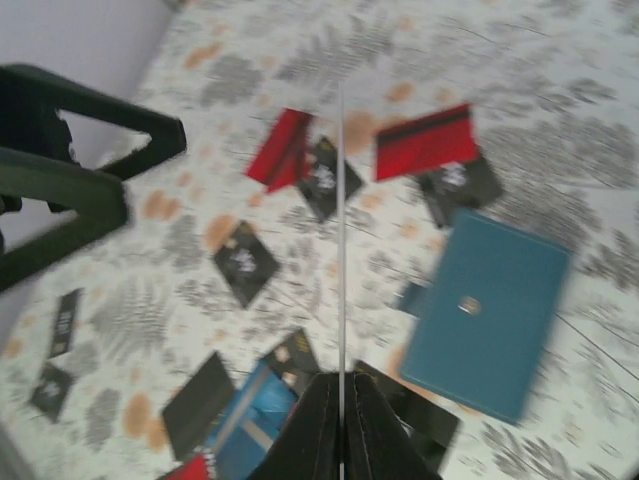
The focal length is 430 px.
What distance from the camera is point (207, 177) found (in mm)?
504

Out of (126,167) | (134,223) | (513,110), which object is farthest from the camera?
(134,223)

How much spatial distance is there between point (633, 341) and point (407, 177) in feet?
0.618

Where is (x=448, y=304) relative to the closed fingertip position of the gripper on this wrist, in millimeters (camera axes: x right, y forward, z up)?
(67, 143, -1)

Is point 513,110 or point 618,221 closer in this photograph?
point 618,221

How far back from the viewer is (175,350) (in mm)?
425

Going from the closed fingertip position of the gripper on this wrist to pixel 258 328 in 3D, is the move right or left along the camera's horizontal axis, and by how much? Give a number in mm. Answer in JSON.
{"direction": "left", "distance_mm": 59}

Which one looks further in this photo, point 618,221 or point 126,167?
point 618,221

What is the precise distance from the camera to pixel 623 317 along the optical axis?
0.740 feet

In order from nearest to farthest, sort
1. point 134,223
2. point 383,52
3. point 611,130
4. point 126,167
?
point 126,167 → point 611,130 → point 383,52 → point 134,223

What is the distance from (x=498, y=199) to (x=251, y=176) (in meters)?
0.260

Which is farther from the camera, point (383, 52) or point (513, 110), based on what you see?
point (383, 52)

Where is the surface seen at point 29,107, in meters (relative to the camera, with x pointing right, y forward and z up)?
(-0.126, 0.192, 0.058)

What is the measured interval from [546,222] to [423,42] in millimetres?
212

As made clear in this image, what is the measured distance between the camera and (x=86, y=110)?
0.191 m

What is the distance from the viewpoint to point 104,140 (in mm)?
708

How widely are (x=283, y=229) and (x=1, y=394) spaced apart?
0.491 metres

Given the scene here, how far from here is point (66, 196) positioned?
0.123 metres

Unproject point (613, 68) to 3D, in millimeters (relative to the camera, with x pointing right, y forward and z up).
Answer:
(199, 279, 116)

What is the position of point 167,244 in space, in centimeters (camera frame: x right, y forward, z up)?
(-17.4, 49.9, -0.5)

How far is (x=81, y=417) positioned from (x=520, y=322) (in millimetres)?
465

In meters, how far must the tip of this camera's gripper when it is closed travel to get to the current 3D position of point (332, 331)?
0.238

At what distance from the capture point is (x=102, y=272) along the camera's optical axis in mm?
560

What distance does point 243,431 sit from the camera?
33.9cm

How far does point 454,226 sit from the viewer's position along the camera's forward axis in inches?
9.76

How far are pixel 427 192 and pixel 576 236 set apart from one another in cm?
10.9

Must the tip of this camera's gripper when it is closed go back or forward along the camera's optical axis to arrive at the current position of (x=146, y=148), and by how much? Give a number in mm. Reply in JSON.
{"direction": "forward", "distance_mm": 105}
